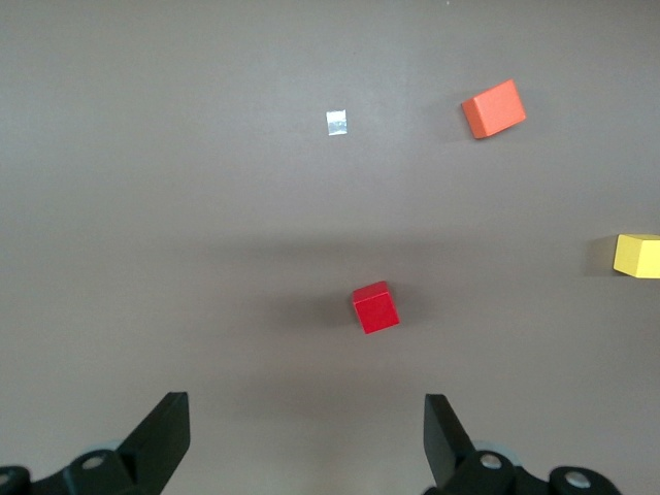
Would turning the camera left reduce the error in centring the orange block located at (496, 108)?
Answer: No
Which way could the orange block located at (496, 108) slide in the image and risk hitting the red block located at (372, 299), left or right?
Answer: Left
If a horizontal line swept up the image from its bottom edge, which would it touch first, the orange block located at (496, 108) or the red block located at (372, 299)?
Answer: The red block
Suppose the red block located at (372, 299) is slid to the left in the camera's view while the gripper stays still. Relative to the gripper, is the red block located at (372, 299) moving toward it or away from it?
Answer: Toward it
